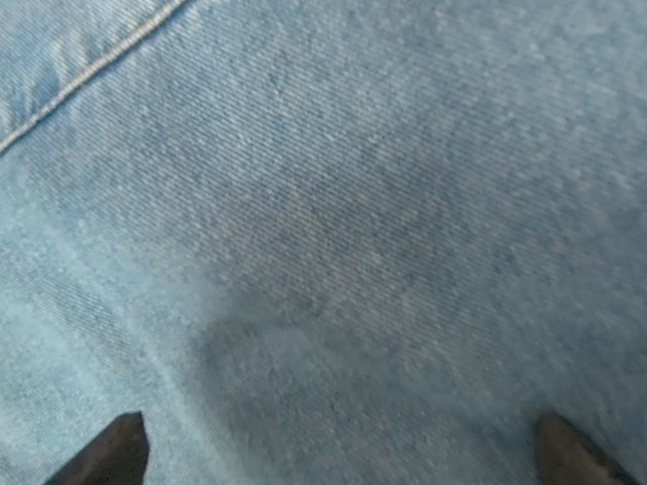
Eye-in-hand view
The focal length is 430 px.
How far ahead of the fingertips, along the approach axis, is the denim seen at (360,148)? Approximately 2.6 cm.
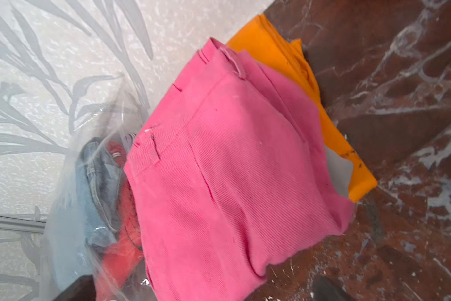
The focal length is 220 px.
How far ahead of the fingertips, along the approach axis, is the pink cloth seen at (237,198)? Approximately 8.4 cm.
